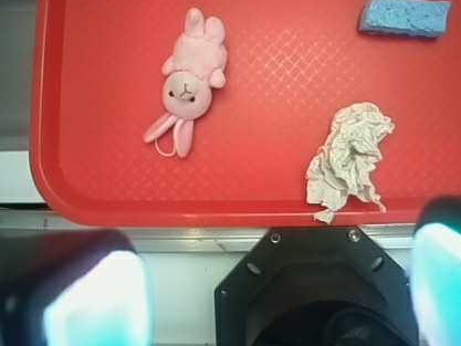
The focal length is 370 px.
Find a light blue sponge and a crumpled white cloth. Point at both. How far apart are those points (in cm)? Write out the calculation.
Light blue sponge: pixel (406, 17), depth ≈ 28.4 cm
Crumpled white cloth: pixel (351, 156), depth ≈ 26.8 cm
Gap across the image ≈ 11.7 cm
Depth gap = 28.4 - 26.8 = 1.6 cm
Straight-line distance = √(gap across the image² + depth gap²) = √(11.7² + 1.6²) = 11.8 cm
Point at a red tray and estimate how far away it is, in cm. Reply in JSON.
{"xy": [59, 173], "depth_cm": 28.8}
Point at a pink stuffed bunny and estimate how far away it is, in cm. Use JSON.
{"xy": [192, 73], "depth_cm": 27.9}
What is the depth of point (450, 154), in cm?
29.6
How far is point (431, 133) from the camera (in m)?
0.30
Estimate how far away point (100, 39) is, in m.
0.30
